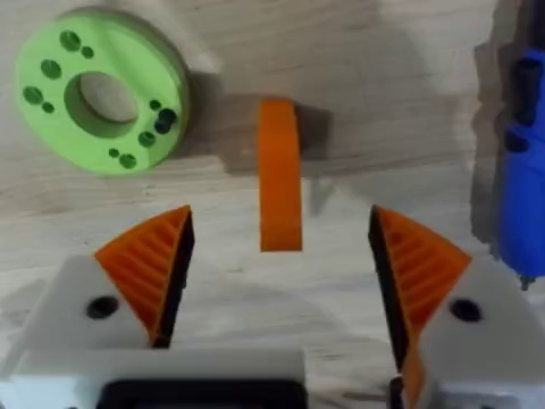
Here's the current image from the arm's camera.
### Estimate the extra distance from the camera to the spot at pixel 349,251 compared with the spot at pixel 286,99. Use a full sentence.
The spot at pixel 349,251 sits deeper in the scene than the spot at pixel 286,99, by 7.2 cm.

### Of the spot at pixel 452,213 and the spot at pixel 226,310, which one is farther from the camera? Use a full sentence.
Comparing the spot at pixel 226,310 with the spot at pixel 452,213, the object at greater depth is the spot at pixel 226,310.

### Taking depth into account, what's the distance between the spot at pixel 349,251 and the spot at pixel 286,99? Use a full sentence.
As the crow flies, the spot at pixel 349,251 to the spot at pixel 286,99 is 13.0 cm.

